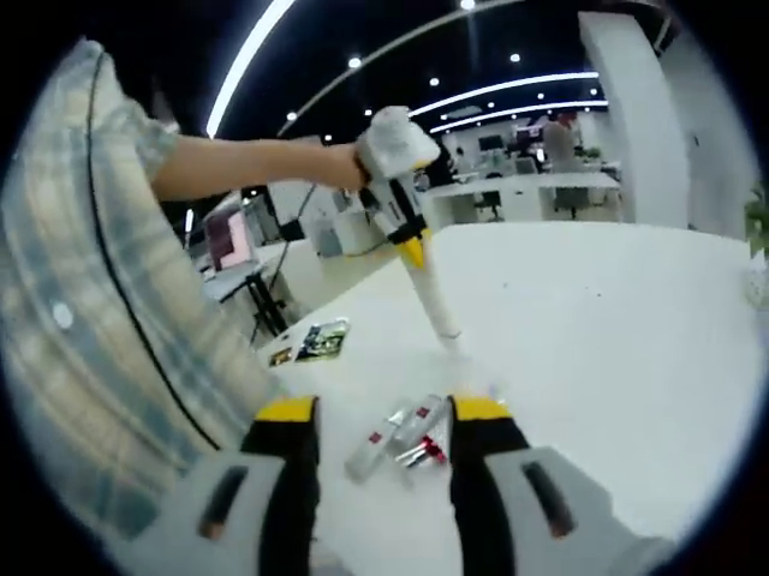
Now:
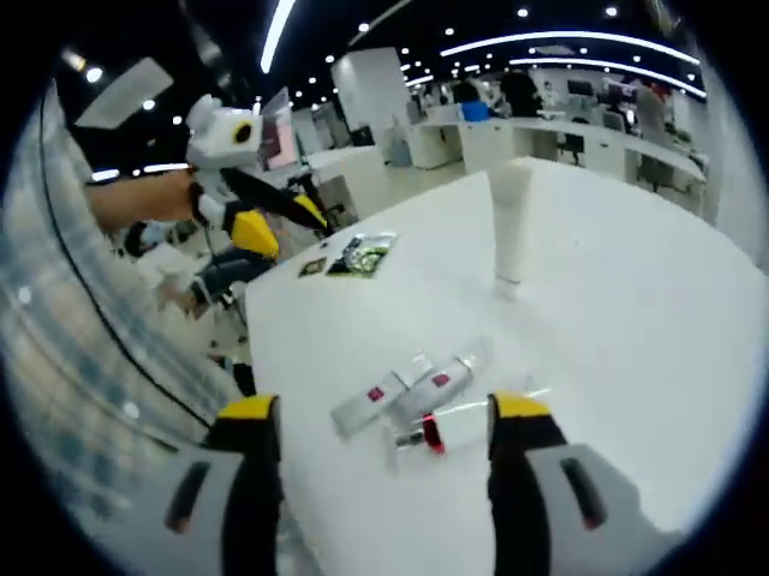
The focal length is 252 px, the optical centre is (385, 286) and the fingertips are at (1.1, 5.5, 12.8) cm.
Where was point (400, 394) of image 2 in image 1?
[394, 431]
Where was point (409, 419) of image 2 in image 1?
[408, 448]
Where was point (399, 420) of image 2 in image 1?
[399, 453]
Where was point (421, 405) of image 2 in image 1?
[413, 435]
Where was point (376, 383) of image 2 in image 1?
[373, 429]
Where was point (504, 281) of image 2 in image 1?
[445, 338]
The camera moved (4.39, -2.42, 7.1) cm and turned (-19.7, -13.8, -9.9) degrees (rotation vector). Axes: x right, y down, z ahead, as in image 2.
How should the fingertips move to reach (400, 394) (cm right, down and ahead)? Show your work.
Match in image 1: (394, 431)
Lens distortion: too large to triangulate
Depth by eye ≈ 23.6 cm
Right of the camera ≈ 1.5 cm
Down from the camera ≈ 10.9 cm
From the fingertips = (right, down, depth) − fingertips = (1.5, 10.9, 23.6) − (1.1, 5.5, 12.8) = (0.4, 5.4, 10.8) cm
Would closing now pinch that exact spot? no
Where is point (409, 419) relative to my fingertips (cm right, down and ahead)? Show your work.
Match in image 1: (408, 448)
Lens distortion: too large to triangulate
Depth by eye ≈ 21.7 cm
Right of the camera ≈ 2.3 cm
Down from the camera ≈ 12.8 cm
From the fingertips = (right, down, depth) − fingertips = (2.3, 12.8, 21.7) − (1.1, 5.5, 12.8) = (1.2, 7.3, 8.9) cm
Would closing now pinch that exact spot? no
